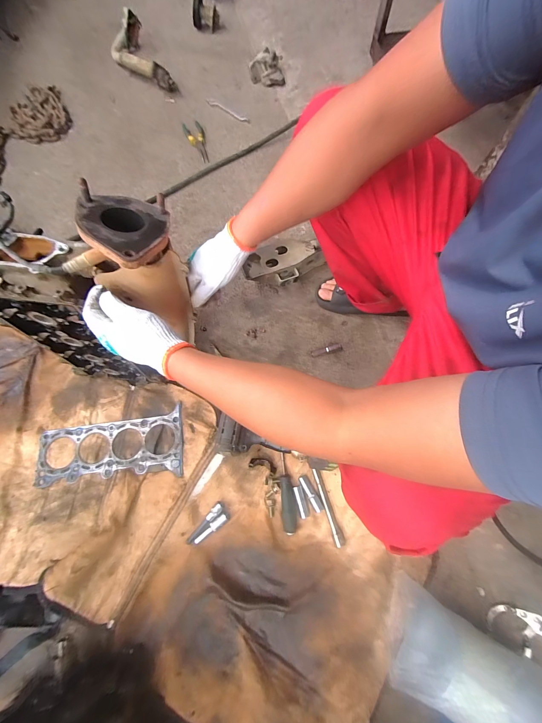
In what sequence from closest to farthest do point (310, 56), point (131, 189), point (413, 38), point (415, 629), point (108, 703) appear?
point (413, 38), point (108, 703), point (415, 629), point (131, 189), point (310, 56)

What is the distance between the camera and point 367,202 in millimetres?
397

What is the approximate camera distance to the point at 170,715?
460mm

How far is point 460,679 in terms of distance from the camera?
0.427m

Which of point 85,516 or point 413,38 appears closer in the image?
point 413,38

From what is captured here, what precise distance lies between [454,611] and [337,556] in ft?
0.828

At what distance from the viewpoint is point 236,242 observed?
39.4cm

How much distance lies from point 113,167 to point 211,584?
1.253 metres

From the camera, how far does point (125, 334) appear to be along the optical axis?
0.342 meters

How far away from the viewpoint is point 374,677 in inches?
19.86

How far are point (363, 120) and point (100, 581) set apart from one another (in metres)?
0.845

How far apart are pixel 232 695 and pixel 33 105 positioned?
1808 millimetres

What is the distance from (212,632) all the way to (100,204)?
0.734m

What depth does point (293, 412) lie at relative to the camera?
9.92 inches

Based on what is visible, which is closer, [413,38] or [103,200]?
[413,38]

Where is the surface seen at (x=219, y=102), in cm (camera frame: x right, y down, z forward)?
(-20.0, -100.9, 104.2)

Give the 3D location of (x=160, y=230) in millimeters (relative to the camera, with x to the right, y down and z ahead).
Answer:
(-149, -177, 362)

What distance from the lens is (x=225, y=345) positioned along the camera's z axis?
28.22 inches

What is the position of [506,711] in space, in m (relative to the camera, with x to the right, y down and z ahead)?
(0.365, 0.543, 0.415)

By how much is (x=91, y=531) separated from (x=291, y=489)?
1.405 feet

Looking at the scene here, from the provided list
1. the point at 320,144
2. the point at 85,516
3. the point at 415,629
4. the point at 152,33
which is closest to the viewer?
the point at 320,144

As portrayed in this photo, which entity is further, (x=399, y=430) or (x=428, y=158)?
(x=428, y=158)

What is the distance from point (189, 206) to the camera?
88.9 cm
